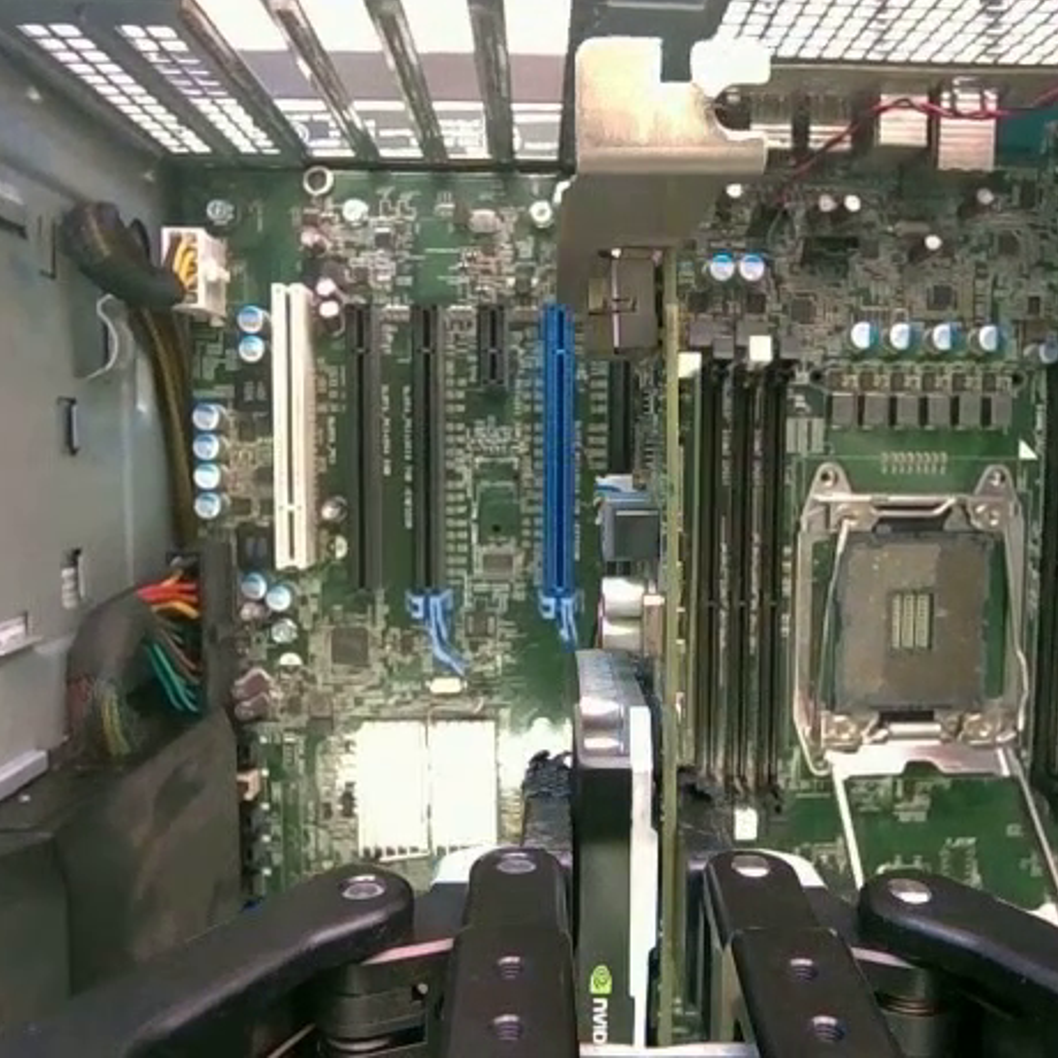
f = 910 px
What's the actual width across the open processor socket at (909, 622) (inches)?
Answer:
3.0 in
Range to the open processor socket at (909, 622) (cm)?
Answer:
29.7 cm
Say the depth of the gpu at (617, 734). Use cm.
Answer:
13.3 cm
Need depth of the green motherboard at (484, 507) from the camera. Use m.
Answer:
0.290 m
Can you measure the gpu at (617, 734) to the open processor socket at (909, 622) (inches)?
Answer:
7.6 in
